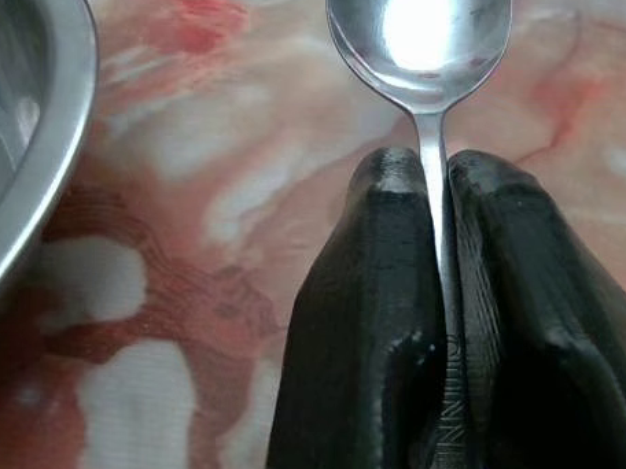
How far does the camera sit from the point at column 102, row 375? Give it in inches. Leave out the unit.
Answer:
4.3
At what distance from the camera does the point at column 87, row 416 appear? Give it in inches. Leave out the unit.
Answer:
4.1
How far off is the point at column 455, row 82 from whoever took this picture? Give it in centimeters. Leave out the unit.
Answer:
12.1
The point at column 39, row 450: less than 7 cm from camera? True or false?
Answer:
false
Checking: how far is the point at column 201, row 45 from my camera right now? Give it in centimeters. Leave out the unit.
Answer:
16.6
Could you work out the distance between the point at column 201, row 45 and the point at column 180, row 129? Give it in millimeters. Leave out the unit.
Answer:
35
